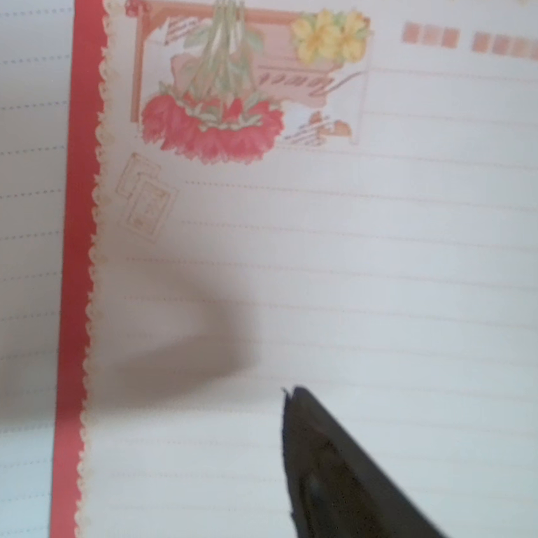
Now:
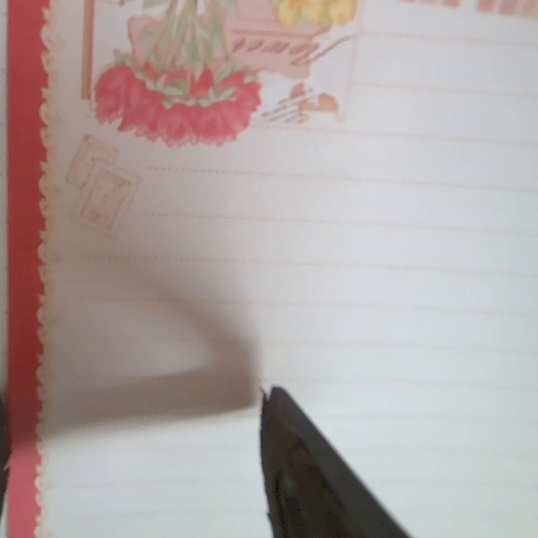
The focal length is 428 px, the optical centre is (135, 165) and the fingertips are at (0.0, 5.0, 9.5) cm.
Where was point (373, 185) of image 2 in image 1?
[385, 201]
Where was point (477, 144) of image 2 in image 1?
[479, 166]
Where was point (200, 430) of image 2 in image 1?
[226, 420]
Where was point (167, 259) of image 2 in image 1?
[199, 262]
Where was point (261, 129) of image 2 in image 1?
[284, 150]
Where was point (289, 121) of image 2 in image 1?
[308, 143]
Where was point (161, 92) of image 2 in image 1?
[198, 117]
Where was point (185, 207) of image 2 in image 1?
[217, 217]
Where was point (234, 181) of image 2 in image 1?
[260, 195]
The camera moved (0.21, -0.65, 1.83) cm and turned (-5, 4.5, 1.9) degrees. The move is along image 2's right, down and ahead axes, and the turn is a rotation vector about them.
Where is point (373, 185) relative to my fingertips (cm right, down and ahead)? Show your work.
Match in image 1: (385, 201)
Lens distortion: small
Without the rotation = (385, 201) rotated by (5, -4.5, -1.9) degrees = (342, 155)
Shift in x = 342 - 373 = -31 px
Pixels from centre = 342 - 135 = 207 px
Depth = (focal length × move right - pixels from centre × move ahead) / shift = (428 × 0.21 - 207 × 1.83) / (-31) = (89.88 - 378.81) / (-31) = -288.93 / (-31) = 9.3 cm
Right of the camera = (x - centre x) × depth / focal length = (373 - 135) × 9.3 / 428 = 5.2 cm
Down from the camera = (y - centre y) × depth / focal length = (185 - 165) × 9.3 / 428 = 0.4 cm
Offset = (right, down, depth) - fingertips = (5.2, 0.4, 9.3) - (0.0, 5.0, 9.5) = (5.2, -4.6, -0.2) cm
Between the fingers? no
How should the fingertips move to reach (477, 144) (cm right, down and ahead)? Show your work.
Match in image 1: (479, 166)
Lens distortion: small
Without the rotation = (479, 166) rotated by (5, -4.5, -1.9) degrees = (428, 119)
Shift in x = 428 - 477 = -49 px
Pixels from centre = 428 - 135 = 293 px
Depth = (focal length × move right - pixels from centre × move ahead) / shift = (428 × 0.21 - 293 × 1.83) / (-49) = (89.88 - 536.19) / (-49) = -446.31 / (-49) = 9.1 cm
Right of the camera = (x - centre x) × depth / focal length = (477 - 135) × 9.1 / 428 = 7.3 cm
Down from the camera = (y - centre y) × depth / focal length = (144 - 165) × 9.1 / 428 = -0.4 cm
Offset = (right, down, depth) - fingertips = (7.3, -0.4, 9.1) - (0.0, 5.0, 9.5) = (7.3, -5.4, -0.4) cm
Between the fingers? no
